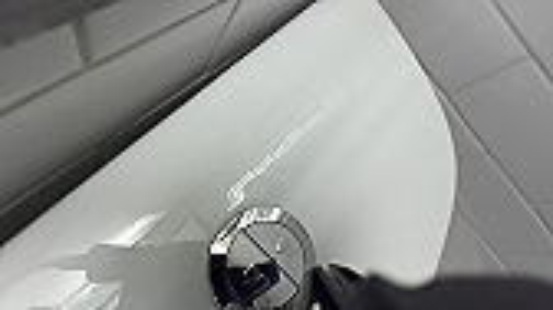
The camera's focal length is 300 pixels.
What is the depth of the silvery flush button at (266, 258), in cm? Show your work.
Actual size ≈ 5.3 cm
Edge pixels: (212, 258), (314, 258)
Size in the image = 314 - 212 = 102 px
Distance = focal length · actual size / size in the image = 300 · 5.3 / 102 = 15.6 cm
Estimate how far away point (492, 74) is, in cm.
25.9
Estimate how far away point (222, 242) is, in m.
0.141
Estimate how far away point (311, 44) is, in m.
0.197
